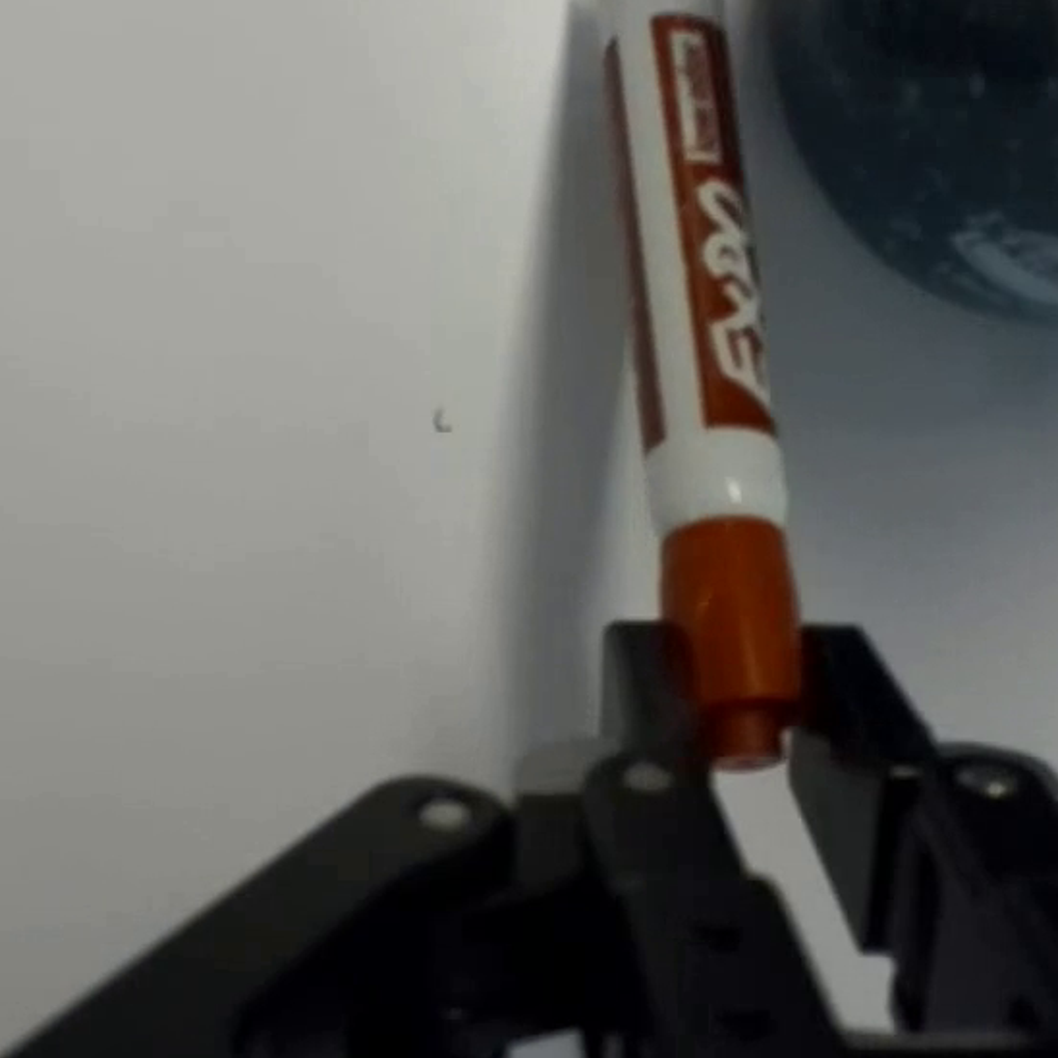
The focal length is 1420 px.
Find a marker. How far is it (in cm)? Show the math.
Pixel: (715, 475)
Edges: (632, 353), (761, 338)
Size in pixels = sqrt((761 - 632)^2 + (353 - 338)^2) = 130 px
Real size: about 1.5 cm
Distance from the camera = focal length * real size / size in pixels = 1420 * 1.5 / 130 = 16.4 cm
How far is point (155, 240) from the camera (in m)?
0.21
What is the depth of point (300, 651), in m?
0.22
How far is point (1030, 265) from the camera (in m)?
0.18
